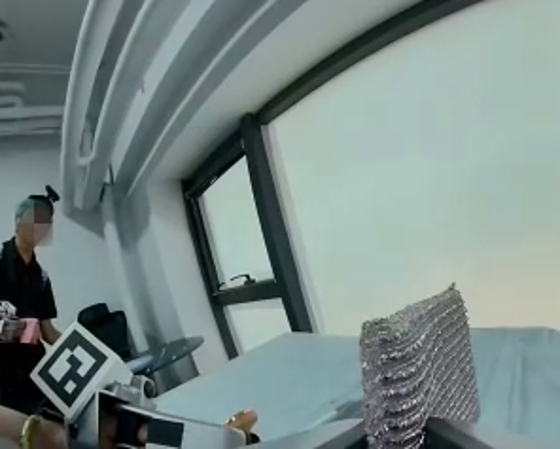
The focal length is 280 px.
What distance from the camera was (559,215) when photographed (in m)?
0.556

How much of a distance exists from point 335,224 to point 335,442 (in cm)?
121.9

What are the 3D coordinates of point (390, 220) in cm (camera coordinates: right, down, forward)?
(40.9, -2.3, 103.7)

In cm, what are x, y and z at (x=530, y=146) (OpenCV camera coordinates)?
(69.3, -27.1, 61.8)

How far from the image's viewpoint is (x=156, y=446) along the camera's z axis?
0.182 meters

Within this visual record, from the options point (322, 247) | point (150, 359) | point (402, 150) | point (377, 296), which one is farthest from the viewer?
point (150, 359)

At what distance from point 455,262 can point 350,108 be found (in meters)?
0.748

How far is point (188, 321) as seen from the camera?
209.7 centimetres

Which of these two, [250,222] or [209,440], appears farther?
[250,222]

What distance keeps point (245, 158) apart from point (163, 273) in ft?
3.381

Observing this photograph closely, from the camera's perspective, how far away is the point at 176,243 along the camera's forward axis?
2221 millimetres

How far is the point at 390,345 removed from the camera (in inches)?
3.07

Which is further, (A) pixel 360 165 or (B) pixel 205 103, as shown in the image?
(B) pixel 205 103

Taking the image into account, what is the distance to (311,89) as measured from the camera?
1.321 metres

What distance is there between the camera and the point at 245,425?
0.211 meters

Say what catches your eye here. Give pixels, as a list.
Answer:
- chainmail scrubber (417,368)

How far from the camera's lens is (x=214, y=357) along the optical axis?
211.2cm

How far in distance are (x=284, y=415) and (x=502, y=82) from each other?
1059 millimetres
